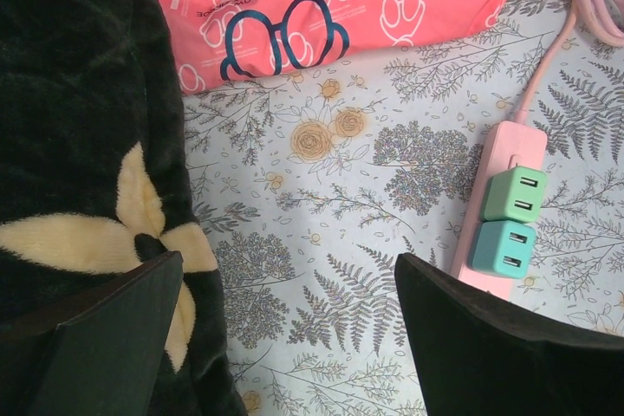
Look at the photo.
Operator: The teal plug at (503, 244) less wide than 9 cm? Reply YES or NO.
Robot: YES
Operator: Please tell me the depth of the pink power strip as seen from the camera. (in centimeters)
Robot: 32.3 cm
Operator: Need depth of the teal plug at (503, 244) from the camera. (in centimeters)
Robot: 26.9 cm
